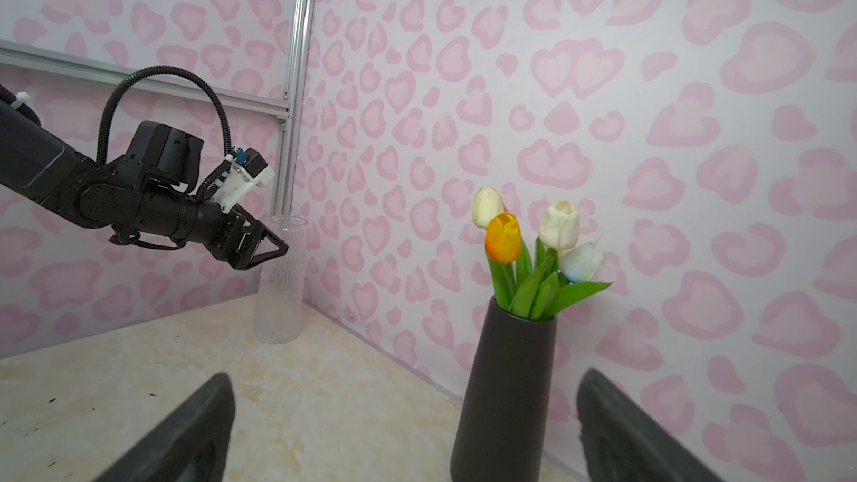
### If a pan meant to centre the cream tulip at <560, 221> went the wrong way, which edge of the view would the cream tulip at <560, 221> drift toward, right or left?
Right.

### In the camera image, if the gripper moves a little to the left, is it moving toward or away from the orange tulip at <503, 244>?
Away from.

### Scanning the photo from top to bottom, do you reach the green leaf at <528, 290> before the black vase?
Yes.

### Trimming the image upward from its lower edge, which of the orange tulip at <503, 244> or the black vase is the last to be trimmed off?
The orange tulip.

